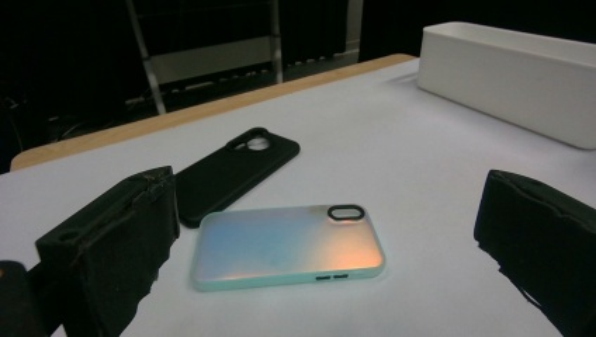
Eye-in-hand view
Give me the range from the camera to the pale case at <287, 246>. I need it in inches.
9.6 inches

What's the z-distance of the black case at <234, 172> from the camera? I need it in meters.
0.324 meters

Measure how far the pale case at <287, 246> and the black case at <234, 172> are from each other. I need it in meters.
0.116 meters

